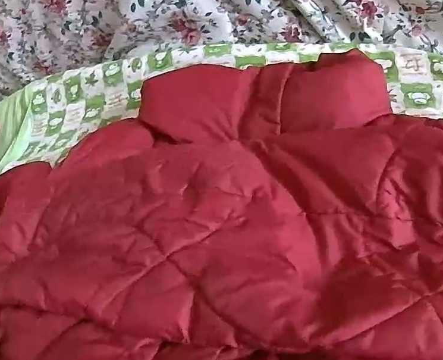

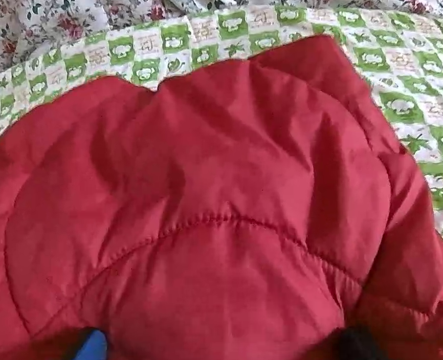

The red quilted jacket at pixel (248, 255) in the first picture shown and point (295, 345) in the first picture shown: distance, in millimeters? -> 62
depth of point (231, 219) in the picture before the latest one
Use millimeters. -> 238
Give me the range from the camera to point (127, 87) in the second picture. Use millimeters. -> 210
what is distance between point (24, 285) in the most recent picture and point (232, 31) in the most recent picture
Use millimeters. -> 395
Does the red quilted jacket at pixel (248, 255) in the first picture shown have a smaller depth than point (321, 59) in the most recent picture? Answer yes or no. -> No.
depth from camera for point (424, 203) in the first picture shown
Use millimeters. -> 211
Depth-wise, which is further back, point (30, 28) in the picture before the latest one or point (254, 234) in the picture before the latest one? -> point (30, 28) in the picture before the latest one
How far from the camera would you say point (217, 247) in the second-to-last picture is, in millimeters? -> 223
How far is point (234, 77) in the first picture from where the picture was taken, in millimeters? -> 388
